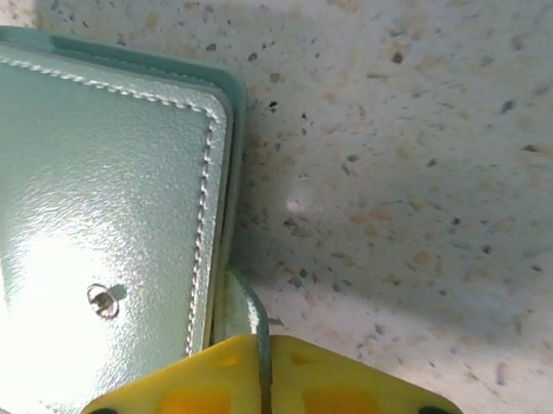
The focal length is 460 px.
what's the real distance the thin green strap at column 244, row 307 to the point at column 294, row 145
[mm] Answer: Around 37 mm, point to point.
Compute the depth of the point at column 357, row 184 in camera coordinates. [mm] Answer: Its depth is about 101 mm.
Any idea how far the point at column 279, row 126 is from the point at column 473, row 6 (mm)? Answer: My estimate is 44 mm.
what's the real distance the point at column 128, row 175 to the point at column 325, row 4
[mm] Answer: It's about 51 mm.
